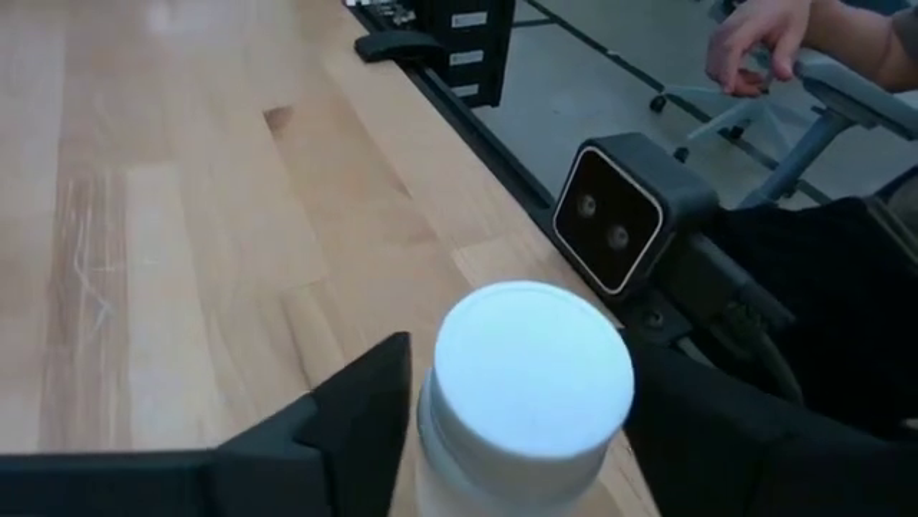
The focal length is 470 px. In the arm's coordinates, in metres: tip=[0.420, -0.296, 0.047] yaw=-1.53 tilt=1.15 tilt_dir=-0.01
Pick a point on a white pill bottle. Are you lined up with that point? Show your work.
White pill bottle: at (530, 376)
Where the gripper would land, going straight down: (505, 344)
Gap right in the image ≈ -0.001 m
Gap up in the image ≈ -0.022 m
Image right, in the arm's axes = (cos(yaw), sin(yaw)) = (cos(-1.53), sin(-1.53)) = (0.041, -0.999)
Image up, in the arm's axes = (-sin(yaw), cos(yaw)) = (0.999, 0.041)
Move = gap right × image right + gap up × image up = -0.001 × (0.041, -0.999) + (-0.022) × (0.999, 0.041) = (-0.022, 0.000) m
Target = tip + move = (0.420, -0.296) + (-0.022, 0.000) = (0.398, -0.296) m
Length of the move = √((-0.022)² + 0.000²) = 0.022 m
Lined up (within 0.02 m)? 0.022 ≥ 0.02, so no
